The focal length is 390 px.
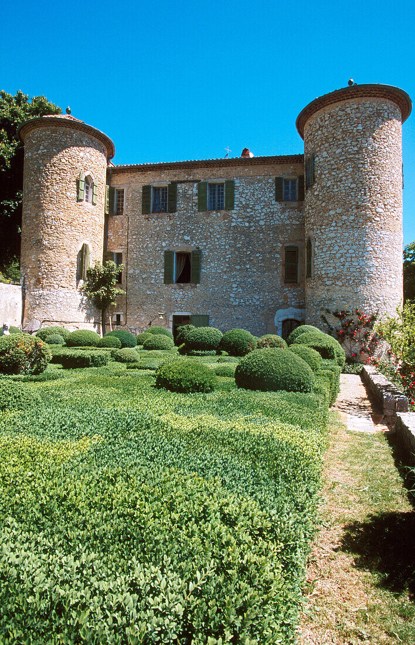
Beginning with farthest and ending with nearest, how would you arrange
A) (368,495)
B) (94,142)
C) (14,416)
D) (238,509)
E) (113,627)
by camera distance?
(94,142) → (14,416) → (368,495) → (238,509) → (113,627)

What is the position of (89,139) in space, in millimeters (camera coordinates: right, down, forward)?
(-5346, -8306, 17812)

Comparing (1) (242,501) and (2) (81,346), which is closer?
(1) (242,501)

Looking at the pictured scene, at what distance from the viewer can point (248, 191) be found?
59.7 feet

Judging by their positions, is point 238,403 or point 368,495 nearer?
point 368,495

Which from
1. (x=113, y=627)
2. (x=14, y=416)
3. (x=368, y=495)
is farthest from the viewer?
(x=14, y=416)

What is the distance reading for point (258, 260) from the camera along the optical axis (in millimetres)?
17953

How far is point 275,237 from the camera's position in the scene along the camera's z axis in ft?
58.7

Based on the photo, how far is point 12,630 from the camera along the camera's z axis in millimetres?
1475

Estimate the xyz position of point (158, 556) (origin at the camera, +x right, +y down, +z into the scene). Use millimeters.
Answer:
(-236, 1127, 1885)

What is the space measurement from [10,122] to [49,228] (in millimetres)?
6884

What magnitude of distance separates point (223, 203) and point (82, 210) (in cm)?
647

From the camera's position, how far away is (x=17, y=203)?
757 inches

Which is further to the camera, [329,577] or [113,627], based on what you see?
[329,577]

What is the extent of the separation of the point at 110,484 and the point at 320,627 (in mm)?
1564

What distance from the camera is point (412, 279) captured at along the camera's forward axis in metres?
25.6

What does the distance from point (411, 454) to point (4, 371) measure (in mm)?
8120

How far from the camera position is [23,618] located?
153cm

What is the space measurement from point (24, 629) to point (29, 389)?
15.5 feet

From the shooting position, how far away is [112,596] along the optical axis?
5.16 ft

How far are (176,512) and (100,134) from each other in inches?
755

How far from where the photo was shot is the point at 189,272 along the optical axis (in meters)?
19.6

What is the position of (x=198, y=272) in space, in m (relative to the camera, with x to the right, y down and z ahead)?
(-0.43, -2.36, 18.44)
